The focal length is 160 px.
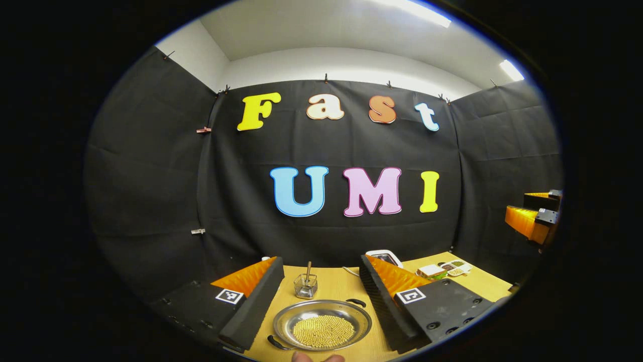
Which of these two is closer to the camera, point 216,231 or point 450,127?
point 216,231

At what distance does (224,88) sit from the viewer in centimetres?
91.4

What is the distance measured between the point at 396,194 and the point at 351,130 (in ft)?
1.704

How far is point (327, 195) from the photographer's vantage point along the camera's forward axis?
920 mm

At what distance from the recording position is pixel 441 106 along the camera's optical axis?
941 mm

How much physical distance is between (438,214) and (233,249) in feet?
4.580

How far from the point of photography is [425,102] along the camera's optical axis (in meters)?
0.935

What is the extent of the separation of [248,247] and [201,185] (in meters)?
0.533

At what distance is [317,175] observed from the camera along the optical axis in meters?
0.918

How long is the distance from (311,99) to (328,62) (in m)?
0.511

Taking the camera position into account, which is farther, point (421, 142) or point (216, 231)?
point (421, 142)

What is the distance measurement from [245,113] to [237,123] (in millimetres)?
90

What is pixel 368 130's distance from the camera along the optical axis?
0.928 metres

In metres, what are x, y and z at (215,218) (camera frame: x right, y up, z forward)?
(-0.689, -0.247, 0.839)

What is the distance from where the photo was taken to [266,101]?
898 millimetres

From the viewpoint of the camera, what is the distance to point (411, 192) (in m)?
0.929

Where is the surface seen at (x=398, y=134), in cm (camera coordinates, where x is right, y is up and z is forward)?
(47.9, 36.8, 93.3)

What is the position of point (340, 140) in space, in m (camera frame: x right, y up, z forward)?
(0.092, 0.297, 0.925)

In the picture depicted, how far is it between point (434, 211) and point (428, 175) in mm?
292

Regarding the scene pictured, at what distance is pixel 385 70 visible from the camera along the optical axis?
94.8 cm
